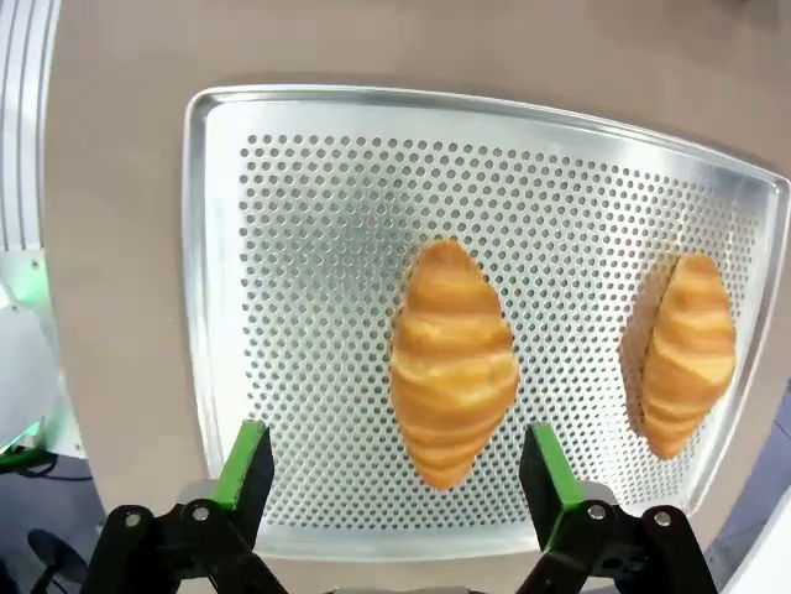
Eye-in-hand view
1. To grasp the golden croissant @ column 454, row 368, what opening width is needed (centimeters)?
Approximately 6.6 cm.
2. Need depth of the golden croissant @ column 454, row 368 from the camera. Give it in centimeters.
Approximately 21.3 cm.
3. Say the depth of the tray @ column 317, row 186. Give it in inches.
I'd estimate 8.9 in.
